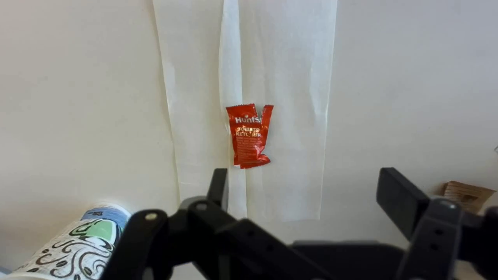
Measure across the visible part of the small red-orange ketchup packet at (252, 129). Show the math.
True size: about 6.7 cm
Edge pixels: (249, 103), (257, 166)
Apparent size = sqrt((257 - 249)^2 + (166 - 103)^2) = 64 px
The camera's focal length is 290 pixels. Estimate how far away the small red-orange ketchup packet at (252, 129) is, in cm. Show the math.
Depth = focal length * true size / apparent size = 290 * 6.7 / 64 = 30.4 cm
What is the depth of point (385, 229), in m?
0.332
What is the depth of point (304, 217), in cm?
32.8
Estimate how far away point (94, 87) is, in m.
0.272
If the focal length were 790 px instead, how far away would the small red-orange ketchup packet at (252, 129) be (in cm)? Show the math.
Depth = focal length * true size / apparent size = 790 * 6.7 / 64 = 82.7 cm
